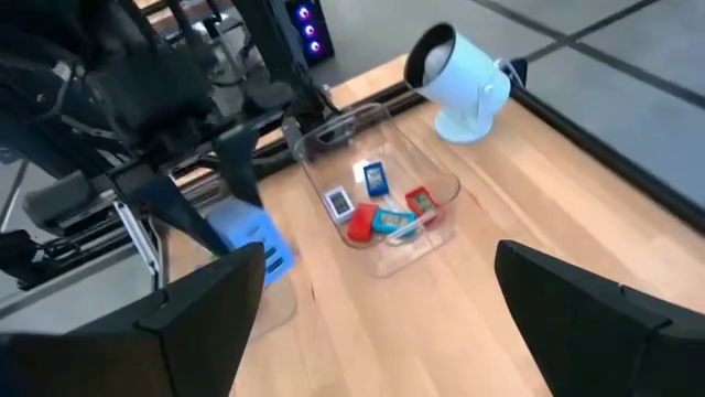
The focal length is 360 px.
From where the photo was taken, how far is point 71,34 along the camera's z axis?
206 millimetres

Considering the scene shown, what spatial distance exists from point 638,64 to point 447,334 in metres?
2.113

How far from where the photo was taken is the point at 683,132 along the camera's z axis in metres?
1.502

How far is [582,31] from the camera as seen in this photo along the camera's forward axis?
83.01 inches

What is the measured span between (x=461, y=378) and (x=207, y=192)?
1.833 ft

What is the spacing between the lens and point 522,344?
41.9 centimetres

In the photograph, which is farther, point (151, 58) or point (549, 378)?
point (151, 58)

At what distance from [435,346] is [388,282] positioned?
107 millimetres

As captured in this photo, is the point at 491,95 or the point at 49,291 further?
the point at 49,291

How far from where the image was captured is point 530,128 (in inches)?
24.54

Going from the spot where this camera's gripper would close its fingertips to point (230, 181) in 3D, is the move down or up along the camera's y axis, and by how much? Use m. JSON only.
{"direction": "up", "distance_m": 0.030}

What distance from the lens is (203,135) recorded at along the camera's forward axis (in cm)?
24.3

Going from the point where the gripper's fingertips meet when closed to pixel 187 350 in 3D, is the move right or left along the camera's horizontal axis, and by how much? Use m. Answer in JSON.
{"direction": "left", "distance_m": 0.041}

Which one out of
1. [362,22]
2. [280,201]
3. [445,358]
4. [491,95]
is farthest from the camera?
[362,22]

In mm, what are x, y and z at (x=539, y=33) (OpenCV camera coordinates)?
(1172, -1015, 2206)

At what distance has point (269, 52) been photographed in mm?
566

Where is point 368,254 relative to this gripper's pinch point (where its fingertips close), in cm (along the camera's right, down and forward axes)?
(1.6, 6.9, 44.1)

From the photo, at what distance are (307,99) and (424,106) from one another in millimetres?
246

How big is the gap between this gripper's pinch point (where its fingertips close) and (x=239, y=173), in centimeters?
17.1

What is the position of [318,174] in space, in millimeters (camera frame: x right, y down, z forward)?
(-62, -43, 687)

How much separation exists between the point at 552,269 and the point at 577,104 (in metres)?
2.048

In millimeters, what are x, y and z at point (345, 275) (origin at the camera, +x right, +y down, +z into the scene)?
(-9, 117, 537)

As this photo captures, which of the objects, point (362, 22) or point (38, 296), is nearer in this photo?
point (38, 296)

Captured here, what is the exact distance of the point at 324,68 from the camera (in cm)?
259.5

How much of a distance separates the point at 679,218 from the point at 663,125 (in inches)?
58.27

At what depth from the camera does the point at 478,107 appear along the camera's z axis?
580 mm

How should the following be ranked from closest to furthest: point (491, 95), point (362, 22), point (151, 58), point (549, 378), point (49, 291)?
point (549, 378) → point (151, 58) → point (491, 95) → point (49, 291) → point (362, 22)
